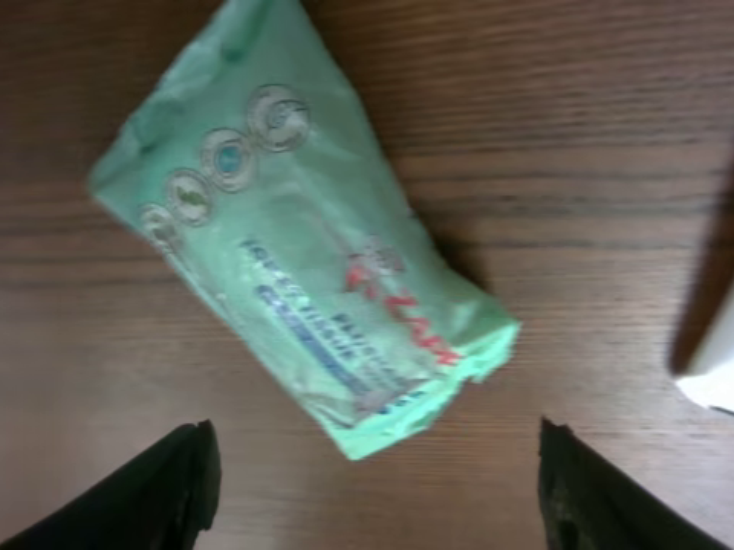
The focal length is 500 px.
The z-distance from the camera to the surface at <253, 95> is 10.7cm.
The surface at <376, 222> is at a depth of 11.4cm.
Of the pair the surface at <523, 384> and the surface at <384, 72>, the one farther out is the surface at <523, 384>.
